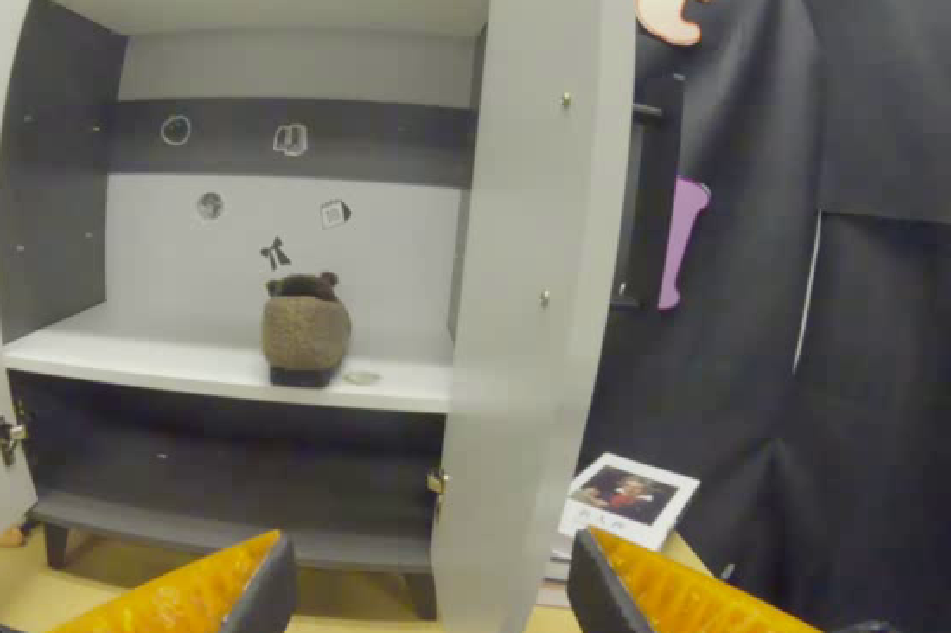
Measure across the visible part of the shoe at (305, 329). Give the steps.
Actual size ≈ 8.1 cm
Opposite edges: (261, 329), (351, 329)
Size in pixels = 351 - 261 = 90 px
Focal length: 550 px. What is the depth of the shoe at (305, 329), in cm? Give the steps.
Distance = focal length × actual size / size in pixels = 550 × 8.1 / 90 = 49.5 cm
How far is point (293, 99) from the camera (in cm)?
67.7
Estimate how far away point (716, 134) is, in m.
0.96
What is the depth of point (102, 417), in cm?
69.9
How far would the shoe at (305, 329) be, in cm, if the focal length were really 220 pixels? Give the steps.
Distance = focal length × actual size / size in pixels = 220 × 8.1 / 90 = 19.8 cm
